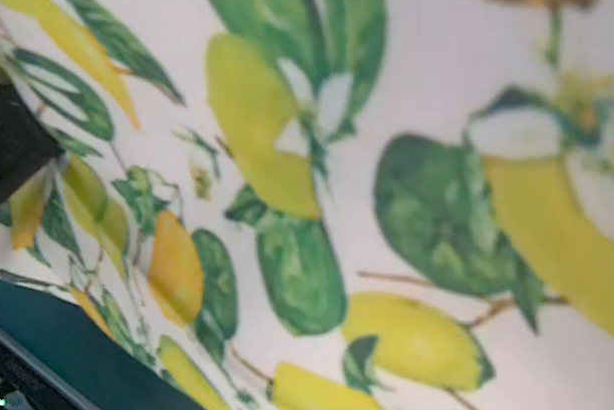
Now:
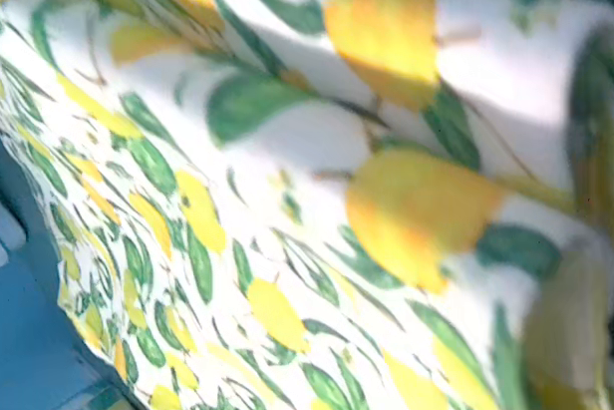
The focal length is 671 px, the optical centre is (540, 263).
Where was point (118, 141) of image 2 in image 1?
out of view
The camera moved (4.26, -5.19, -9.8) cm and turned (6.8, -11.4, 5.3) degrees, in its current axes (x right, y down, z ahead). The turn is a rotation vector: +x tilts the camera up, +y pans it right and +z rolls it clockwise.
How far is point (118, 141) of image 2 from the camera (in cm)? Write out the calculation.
Match in image 1: out of view, so can't triangulate
Depth ≈ 16.9 cm
